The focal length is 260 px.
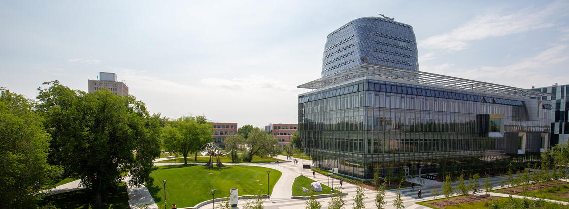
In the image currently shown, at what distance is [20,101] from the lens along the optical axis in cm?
2167

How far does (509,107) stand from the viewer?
187 feet

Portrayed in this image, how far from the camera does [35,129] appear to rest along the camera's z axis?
19.6 metres

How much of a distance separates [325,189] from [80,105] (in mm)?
30401

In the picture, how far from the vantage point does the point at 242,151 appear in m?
69.6

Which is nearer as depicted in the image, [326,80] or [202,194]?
[202,194]

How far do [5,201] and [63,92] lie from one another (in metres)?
12.3

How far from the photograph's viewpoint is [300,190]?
35375mm

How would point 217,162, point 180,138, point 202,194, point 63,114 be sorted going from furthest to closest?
point 180,138
point 217,162
point 202,194
point 63,114

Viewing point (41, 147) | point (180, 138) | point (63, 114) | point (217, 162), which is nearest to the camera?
point (41, 147)

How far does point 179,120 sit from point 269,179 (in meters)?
40.0

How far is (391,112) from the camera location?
42.2m

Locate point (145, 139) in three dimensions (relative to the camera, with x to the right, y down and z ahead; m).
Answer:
(-16.76, 4.18, 31.25)

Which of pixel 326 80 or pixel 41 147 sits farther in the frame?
pixel 326 80

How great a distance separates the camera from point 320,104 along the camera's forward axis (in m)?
52.9

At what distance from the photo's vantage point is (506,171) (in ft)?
175

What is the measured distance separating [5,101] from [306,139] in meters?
47.1

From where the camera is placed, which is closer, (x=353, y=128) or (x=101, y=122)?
(x=101, y=122)

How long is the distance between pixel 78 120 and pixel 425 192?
138 feet

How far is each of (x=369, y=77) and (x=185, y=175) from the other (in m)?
32.8

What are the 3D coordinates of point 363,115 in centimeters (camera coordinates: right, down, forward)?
(1244, 177, 4075)

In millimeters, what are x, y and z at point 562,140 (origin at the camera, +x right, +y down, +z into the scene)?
(77646, 9958, 72312)

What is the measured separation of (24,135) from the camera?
1873 cm
